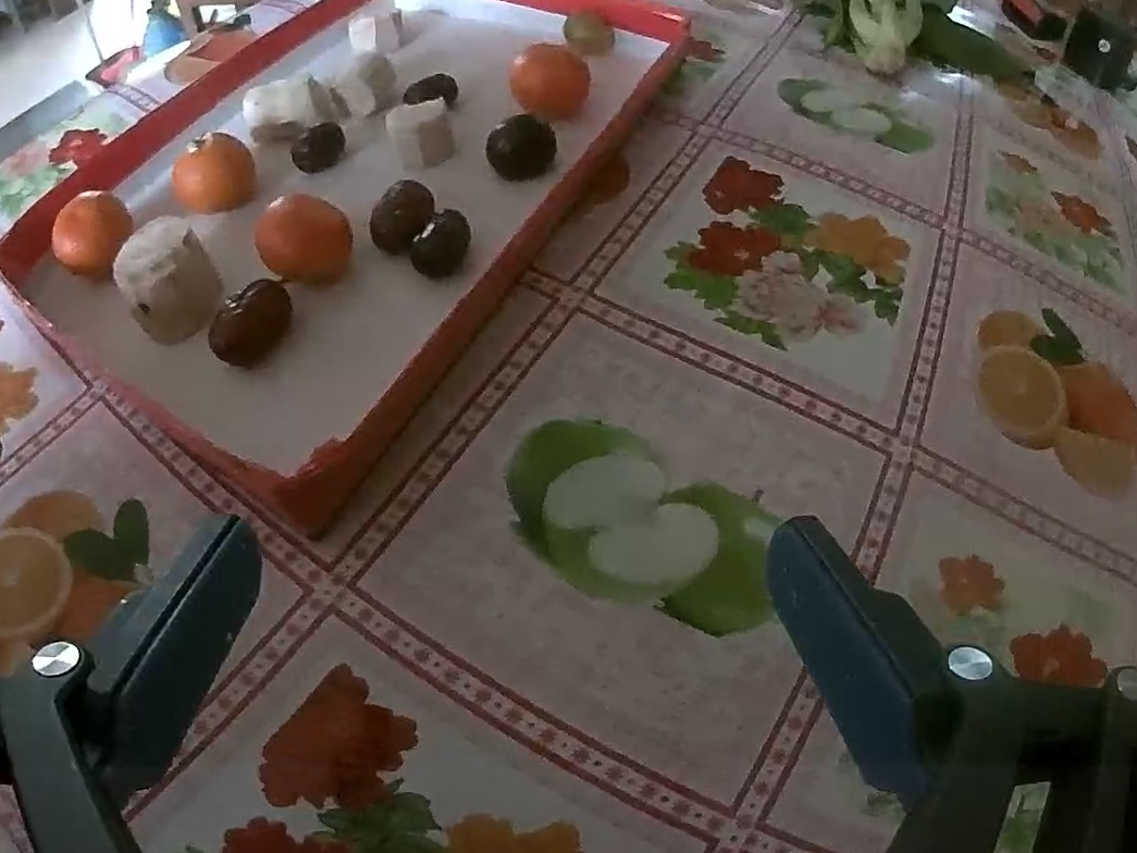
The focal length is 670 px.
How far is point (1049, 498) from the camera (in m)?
0.160
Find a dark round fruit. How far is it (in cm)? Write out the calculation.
Pixel: (521, 146)
Endpoints: (485, 146), (555, 146)
Size in the image = 555 - 485 = 70 px
Real size ≈ 2.7 cm
Depth = focal length * real size / size in the image = 670 * 2.7 / 70 = 25.8 cm
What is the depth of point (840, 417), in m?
0.187
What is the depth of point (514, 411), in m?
0.195
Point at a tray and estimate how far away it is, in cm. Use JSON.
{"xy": [292, 431], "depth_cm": 19.1}
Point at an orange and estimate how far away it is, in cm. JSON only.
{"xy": [13, 588], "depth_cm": 15.1}
